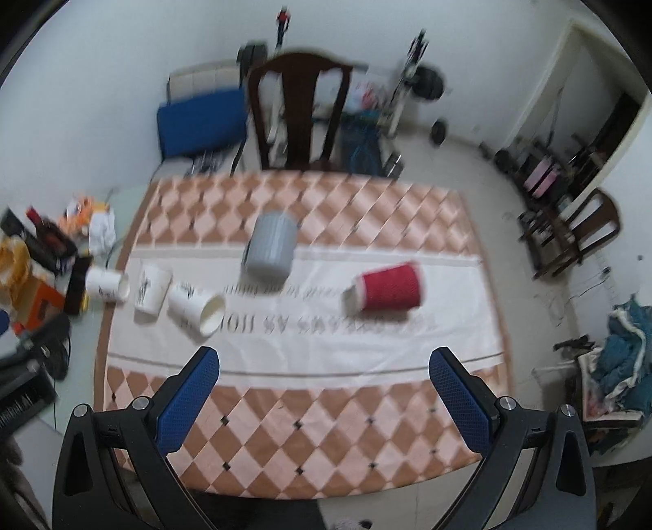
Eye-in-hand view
Which is farther from the spot the photo was taken from, the spot at pixel column 199, row 451 or the spot at pixel column 316, row 239?
Answer: the spot at pixel column 316, row 239
Given the spot at pixel column 378, row 135 and the spot at pixel column 357, row 455, return the one farther from the camera.
Answer: the spot at pixel column 378, row 135
What depth would a depth sensor at the camera report for the spot at pixel column 400, row 283?
Answer: 406 mm
Estimate depth: the spot at pixel column 295, row 416.
Answer: 359 mm
